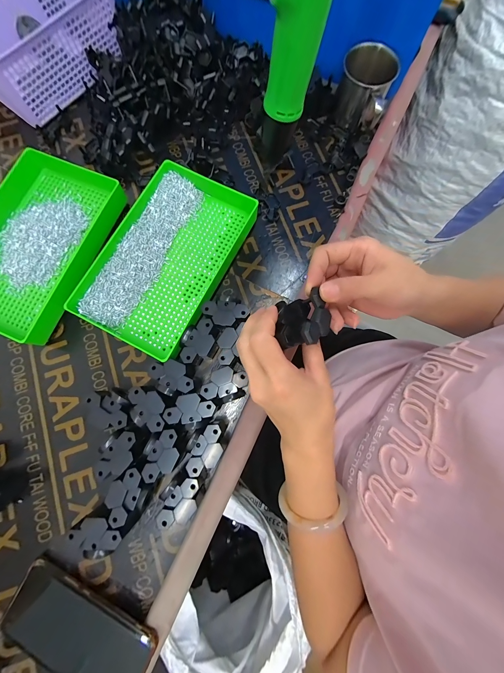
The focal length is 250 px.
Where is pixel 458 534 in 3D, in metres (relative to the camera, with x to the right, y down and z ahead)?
(0.137, 0.131, 0.163)

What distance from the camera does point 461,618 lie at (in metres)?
0.148

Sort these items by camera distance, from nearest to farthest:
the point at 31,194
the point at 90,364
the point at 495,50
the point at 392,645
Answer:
the point at 392,645
the point at 90,364
the point at 31,194
the point at 495,50

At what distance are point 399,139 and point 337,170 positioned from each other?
0.409 metres

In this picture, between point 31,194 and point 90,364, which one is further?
point 31,194

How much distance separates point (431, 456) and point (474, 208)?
0.717 meters

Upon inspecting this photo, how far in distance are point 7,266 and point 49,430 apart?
228mm

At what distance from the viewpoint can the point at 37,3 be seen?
1.287 feet

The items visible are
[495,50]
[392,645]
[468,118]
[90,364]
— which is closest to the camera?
[392,645]

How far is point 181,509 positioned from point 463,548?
23.5 cm

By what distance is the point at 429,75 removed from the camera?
50.9 cm

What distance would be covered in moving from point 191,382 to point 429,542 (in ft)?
0.796

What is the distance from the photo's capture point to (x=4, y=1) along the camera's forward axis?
0.372 meters

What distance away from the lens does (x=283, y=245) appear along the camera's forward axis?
35.9 cm

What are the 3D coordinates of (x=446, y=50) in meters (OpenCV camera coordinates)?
(0.379, -0.557, 0.478)

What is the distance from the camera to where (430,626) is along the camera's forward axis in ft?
0.537

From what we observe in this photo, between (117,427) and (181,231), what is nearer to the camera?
(117,427)

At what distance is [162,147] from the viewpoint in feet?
1.261

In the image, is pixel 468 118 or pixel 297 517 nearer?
pixel 297 517

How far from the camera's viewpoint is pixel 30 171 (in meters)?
0.360

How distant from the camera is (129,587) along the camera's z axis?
28.2cm

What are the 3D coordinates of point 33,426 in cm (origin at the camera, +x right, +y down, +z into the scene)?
(-27.7, 11.4, 31.1)

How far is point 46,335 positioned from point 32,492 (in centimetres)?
19.0
